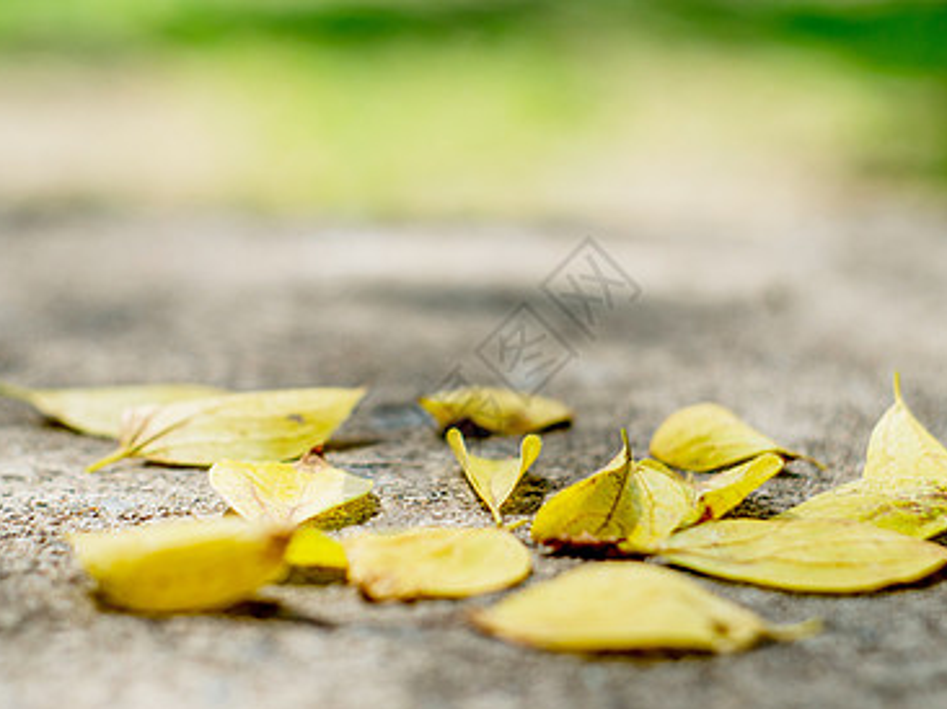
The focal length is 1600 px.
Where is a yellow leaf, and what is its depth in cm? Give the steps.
Pixel: (627, 614)
Edge pixels: (474, 614), (816, 624)
Apparent size = √((816 - 474)² + (624 - 614)²) = 342 px
True size ≈ 5.3 cm
Depth = focal length · true size / apparent size = 1600 · 5.3 / 342 = 24.8 cm
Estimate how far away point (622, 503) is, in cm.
28.5
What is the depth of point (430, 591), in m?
0.26
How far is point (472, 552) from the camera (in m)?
0.27
